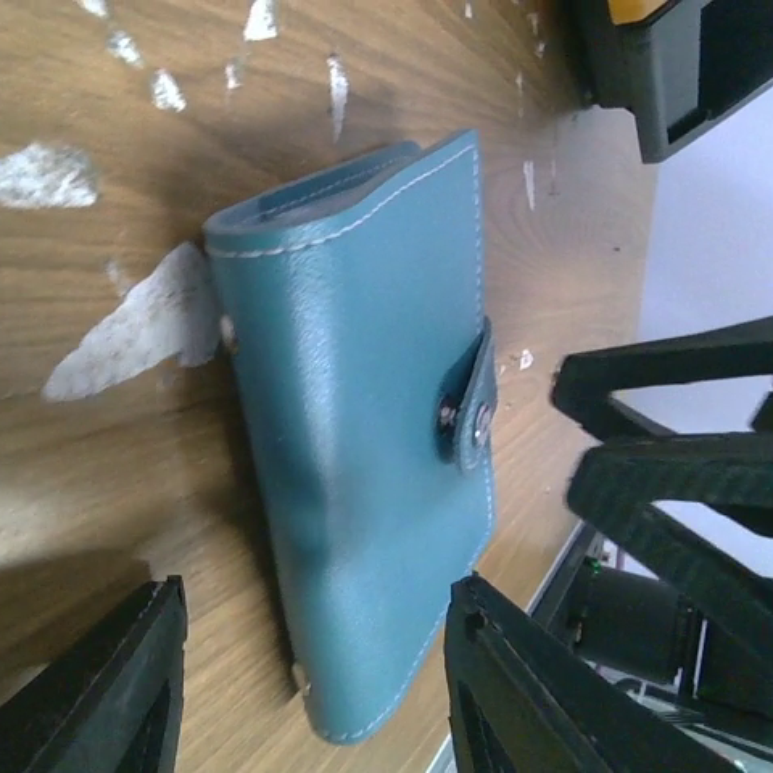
Determine whether the blue cover at (348, 269) is within 22mm of the end-effector fingertips.
No
